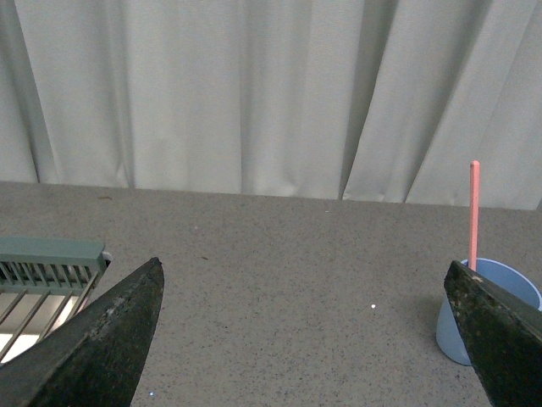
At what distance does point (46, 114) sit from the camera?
22.25 inches

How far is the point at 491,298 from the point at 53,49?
641 mm

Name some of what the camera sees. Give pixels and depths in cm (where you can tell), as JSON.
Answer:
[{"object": "blue cup", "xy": [452, 337]}, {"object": "green slatted rack", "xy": [42, 271], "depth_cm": 48.9}]

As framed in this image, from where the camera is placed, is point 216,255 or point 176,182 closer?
point 216,255

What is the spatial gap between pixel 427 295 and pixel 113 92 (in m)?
0.59

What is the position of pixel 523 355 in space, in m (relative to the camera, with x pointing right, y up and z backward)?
(0.054, -0.031, -0.072)

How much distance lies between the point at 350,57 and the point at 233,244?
1.123 ft

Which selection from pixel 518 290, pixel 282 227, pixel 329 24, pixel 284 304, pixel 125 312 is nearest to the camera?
pixel 125 312

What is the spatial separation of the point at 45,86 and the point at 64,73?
0.127ft

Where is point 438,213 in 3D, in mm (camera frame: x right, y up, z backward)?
(324, -9, -650)

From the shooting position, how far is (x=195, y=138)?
1.962ft

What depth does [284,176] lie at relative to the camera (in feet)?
2.11

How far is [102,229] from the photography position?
553mm

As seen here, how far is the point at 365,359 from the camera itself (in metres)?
0.39

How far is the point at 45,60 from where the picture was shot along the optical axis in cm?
52.1

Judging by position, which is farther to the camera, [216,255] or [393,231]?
[393,231]

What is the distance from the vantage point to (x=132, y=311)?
80 millimetres

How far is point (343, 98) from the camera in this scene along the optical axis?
55.0cm
